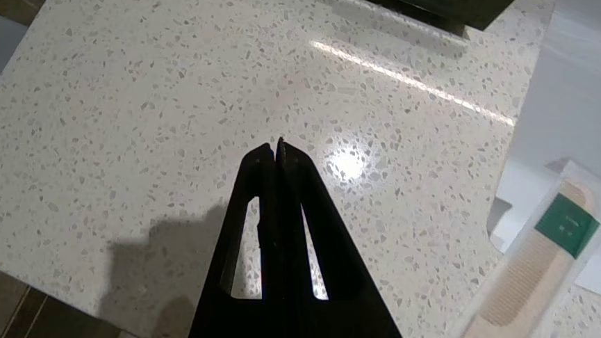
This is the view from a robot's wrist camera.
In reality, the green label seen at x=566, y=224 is 2.9 cm wide.
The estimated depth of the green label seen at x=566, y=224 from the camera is 26.1 cm.
